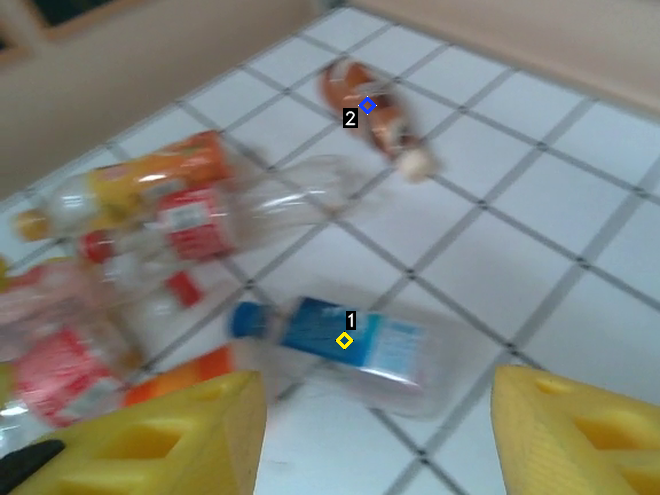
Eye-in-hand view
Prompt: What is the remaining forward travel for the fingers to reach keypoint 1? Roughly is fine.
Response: 0.16m

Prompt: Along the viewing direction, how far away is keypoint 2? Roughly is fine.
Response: 0.45m

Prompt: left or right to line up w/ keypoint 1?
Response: left

